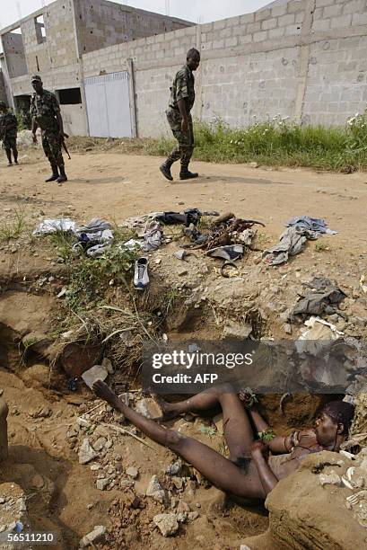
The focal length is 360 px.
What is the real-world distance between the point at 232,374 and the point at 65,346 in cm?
121

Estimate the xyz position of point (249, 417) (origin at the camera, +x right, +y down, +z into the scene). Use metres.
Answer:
(0.45, 0.95, 2.40)

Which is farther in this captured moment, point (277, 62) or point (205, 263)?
point (277, 62)

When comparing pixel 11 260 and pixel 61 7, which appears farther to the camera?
pixel 61 7

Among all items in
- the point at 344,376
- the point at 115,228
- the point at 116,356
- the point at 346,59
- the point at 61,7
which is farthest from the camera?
the point at 61,7

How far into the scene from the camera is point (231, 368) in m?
2.55

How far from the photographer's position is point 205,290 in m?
2.69

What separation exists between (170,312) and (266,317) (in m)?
0.71

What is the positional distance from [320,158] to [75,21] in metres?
10.5

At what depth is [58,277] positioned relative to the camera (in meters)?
2.87

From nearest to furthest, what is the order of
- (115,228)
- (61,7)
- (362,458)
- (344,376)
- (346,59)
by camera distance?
(362,458), (344,376), (115,228), (346,59), (61,7)

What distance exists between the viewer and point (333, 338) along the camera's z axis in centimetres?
221

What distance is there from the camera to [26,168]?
25.5 ft

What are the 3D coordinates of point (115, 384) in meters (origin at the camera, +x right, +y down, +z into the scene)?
(-0.50, 0.79, 2.60)

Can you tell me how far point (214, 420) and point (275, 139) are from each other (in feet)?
18.3

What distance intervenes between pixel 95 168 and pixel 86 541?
6.55 meters

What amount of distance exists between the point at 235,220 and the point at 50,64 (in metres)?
13.8

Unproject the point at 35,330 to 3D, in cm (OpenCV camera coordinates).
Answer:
(-110, 41, 265)

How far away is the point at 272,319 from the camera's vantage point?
2.45 meters

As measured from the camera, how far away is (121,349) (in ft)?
8.56

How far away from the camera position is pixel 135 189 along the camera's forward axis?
200 inches

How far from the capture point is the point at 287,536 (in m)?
1.36
